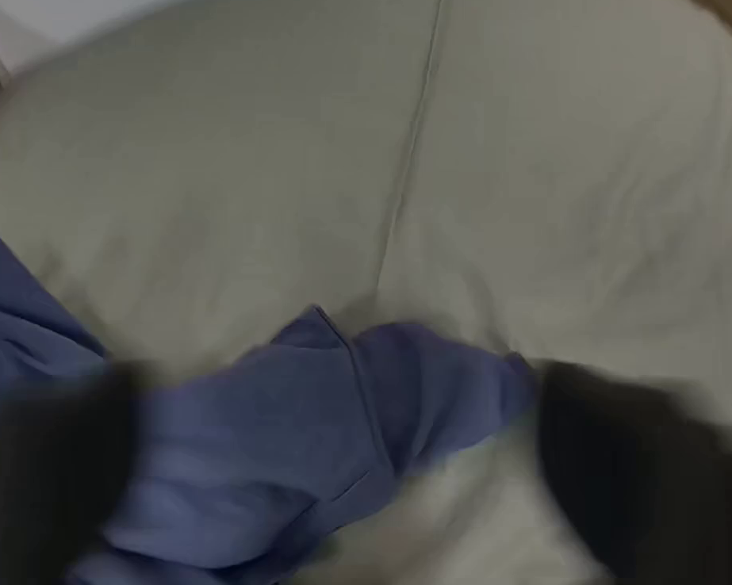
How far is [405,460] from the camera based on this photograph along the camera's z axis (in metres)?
0.213

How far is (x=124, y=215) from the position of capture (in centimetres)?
41.1

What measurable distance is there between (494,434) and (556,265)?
0.374 feet

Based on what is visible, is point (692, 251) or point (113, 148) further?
point (113, 148)

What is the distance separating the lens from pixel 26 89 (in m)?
0.807

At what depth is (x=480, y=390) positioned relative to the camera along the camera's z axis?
0.723 feet

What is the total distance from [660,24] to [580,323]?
37.5 cm

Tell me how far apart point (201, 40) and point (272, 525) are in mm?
701

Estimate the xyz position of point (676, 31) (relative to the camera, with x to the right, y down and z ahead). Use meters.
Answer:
(0.348, -0.252, 0.354)

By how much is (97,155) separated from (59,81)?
47.7 centimetres

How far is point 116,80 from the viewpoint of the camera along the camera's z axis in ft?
2.064

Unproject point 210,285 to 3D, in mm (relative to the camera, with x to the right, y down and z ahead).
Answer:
(-119, -2, 335)

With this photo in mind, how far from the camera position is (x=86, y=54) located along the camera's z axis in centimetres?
78.9

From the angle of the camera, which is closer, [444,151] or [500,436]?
[500,436]

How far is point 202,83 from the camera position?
0.523 meters

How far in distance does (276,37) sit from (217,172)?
0.891ft

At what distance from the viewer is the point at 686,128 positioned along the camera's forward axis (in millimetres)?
295

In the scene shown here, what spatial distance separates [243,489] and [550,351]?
0.582ft

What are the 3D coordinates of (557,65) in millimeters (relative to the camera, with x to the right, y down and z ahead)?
(191, -207, 370)

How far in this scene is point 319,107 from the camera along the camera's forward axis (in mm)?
424

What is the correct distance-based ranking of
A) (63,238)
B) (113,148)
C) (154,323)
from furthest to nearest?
1. (113,148)
2. (63,238)
3. (154,323)

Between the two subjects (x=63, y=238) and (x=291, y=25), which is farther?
(x=291, y=25)

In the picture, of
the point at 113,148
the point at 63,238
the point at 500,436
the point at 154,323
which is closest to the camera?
the point at 500,436
